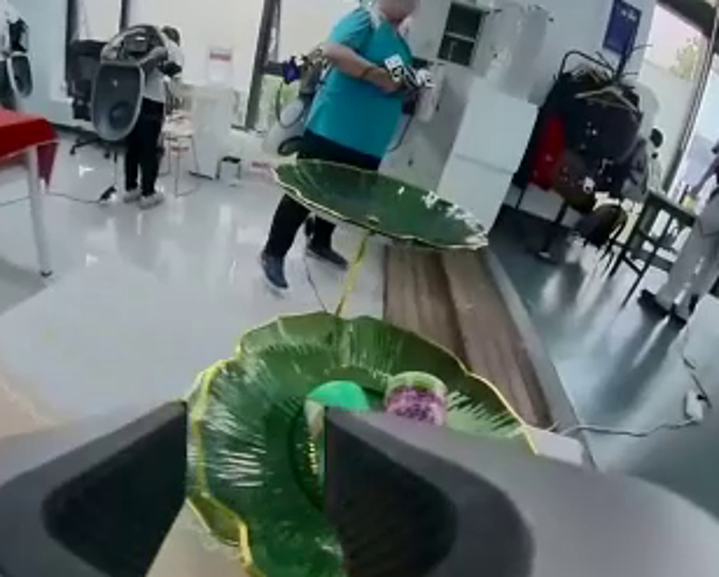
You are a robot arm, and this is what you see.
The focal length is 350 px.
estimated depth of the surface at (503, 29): 2.07 m
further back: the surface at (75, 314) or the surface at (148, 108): the surface at (148, 108)
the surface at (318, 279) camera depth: 2.10 m
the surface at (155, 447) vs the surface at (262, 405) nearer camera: the surface at (155, 447)
